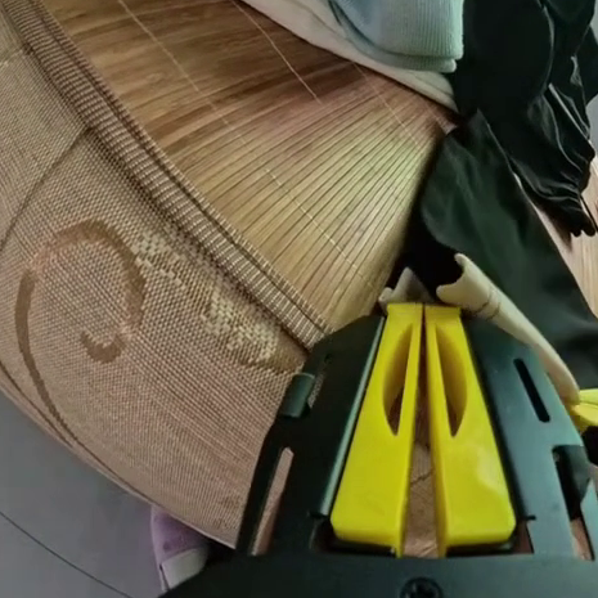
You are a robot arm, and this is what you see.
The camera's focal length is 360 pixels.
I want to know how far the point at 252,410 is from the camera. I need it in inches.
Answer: 5.9
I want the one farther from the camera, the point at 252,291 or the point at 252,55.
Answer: point at 252,55
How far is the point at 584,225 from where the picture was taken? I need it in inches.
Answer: 18.5
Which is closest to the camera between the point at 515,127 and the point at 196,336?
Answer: point at 196,336
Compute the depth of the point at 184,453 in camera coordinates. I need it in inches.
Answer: 6.2
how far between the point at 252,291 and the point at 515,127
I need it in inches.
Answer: 16.8
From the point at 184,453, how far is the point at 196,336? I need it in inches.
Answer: 2.3
